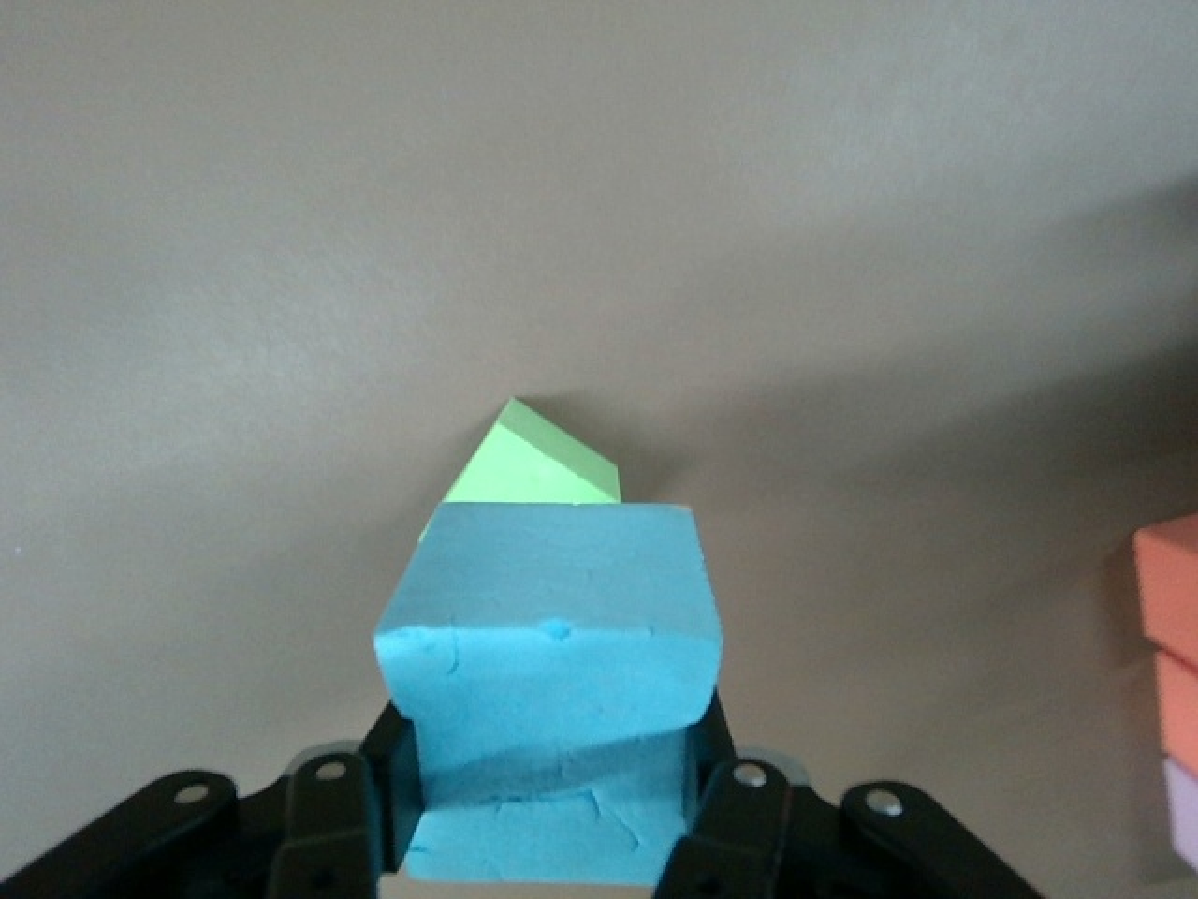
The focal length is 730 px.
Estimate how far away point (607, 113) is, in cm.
31.2
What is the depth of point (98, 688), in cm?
37.4
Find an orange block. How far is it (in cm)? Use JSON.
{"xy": [1167, 547], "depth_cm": 33.4}
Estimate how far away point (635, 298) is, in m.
0.329
